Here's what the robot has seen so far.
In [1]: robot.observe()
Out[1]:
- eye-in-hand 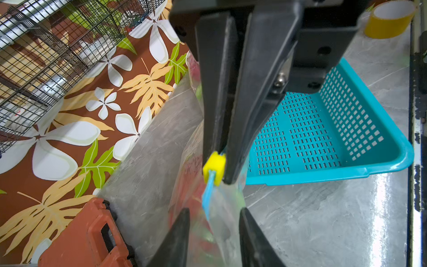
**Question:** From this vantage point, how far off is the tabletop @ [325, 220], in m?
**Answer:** The distance between the lens and the tabletop @ [325, 220] is 0.284 m.

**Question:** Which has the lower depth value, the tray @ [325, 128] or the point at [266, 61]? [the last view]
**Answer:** Of the tray @ [325, 128] and the point at [266, 61], the lower depth value goes to the point at [266, 61].

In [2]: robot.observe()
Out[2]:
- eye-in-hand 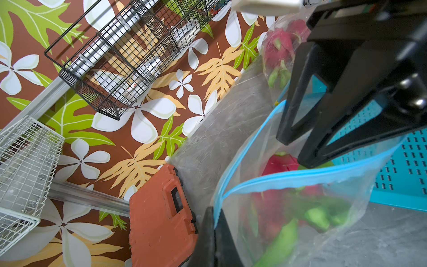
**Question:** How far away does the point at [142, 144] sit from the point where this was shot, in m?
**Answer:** From where the picture was taken, the point at [142, 144] is about 0.572 m away.

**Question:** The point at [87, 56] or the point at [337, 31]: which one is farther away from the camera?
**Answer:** In this photo, of the point at [87, 56] and the point at [337, 31], the more distant one is the point at [87, 56].

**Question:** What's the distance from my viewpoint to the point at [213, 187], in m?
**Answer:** Along the camera's viewing axis, the point at [213, 187] is 0.453 m out.

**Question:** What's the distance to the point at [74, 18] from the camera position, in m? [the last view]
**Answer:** Measured from the camera, the point at [74, 18] is 0.351 m away.

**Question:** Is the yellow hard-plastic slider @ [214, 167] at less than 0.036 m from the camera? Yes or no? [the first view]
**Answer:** no

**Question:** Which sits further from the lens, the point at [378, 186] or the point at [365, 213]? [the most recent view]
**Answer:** Measured from the camera, the farther of the point at [365, 213] and the point at [378, 186] is the point at [365, 213].

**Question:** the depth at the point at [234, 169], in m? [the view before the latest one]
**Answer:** Along the camera's viewing axis, the point at [234, 169] is 0.075 m out.

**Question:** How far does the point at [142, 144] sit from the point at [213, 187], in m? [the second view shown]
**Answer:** The Euclidean distance from the point at [213, 187] to the point at [142, 144] measures 0.316 m.

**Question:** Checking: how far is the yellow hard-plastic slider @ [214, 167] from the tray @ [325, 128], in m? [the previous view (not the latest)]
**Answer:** The vector from the yellow hard-plastic slider @ [214, 167] to the tray @ [325, 128] has a length of 0.396 m.

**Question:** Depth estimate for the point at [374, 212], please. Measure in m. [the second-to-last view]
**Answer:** From the lens, the point at [374, 212] is about 0.267 m away.

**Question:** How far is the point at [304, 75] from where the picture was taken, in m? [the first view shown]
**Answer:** Looking through the camera, the point at [304, 75] is about 0.101 m away.

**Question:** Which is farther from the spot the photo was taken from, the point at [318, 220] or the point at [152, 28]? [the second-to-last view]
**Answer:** Of the point at [318, 220] and the point at [152, 28], the camera is farther from the point at [152, 28].

